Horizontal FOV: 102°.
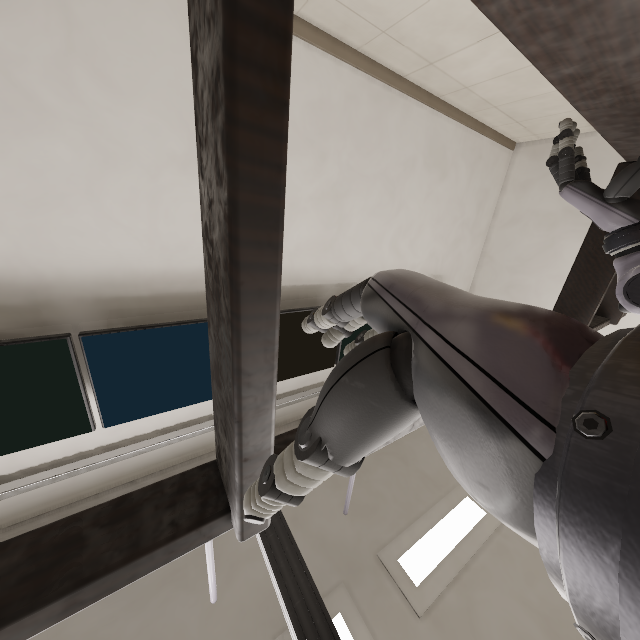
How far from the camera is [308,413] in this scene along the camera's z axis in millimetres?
104

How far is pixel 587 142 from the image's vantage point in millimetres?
2800

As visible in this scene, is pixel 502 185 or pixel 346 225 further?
pixel 502 185

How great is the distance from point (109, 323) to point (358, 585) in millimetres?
2309

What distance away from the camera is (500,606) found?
1619mm

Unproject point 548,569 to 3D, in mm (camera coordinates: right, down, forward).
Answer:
(37, 40, 42)

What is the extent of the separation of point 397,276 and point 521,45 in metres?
0.81

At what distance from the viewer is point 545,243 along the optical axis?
3193 millimetres

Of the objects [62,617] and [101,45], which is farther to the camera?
[101,45]

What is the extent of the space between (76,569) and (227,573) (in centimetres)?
181.9

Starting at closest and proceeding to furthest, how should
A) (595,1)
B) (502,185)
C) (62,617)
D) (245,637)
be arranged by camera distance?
(62,617) < (595,1) < (245,637) < (502,185)

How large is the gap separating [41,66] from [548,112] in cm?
376.7

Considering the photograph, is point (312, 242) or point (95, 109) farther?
point (312, 242)

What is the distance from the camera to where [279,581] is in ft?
3.09

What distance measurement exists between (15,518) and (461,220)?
491.6 centimetres

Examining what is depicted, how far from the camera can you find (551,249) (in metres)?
3.15

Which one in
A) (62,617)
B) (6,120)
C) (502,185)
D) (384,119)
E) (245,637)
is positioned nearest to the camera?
(62,617)

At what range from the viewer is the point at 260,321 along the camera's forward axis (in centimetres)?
30.1

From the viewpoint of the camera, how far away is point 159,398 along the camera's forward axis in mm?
1716

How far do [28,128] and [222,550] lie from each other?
8.575 feet

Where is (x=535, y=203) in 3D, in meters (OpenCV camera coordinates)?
(2.692, -1.455, 3.227)

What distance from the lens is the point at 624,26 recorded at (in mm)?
472

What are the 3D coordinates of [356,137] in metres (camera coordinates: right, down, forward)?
(0.299, -1.496, 2.118)
